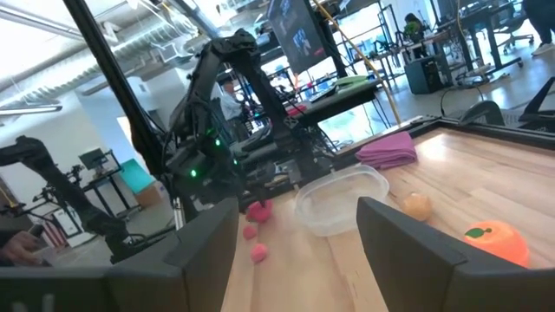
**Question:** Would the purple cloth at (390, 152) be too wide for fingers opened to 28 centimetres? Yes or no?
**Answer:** no

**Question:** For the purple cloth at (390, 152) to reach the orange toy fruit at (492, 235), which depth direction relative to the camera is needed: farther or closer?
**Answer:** closer

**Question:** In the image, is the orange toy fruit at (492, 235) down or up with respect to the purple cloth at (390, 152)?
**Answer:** down

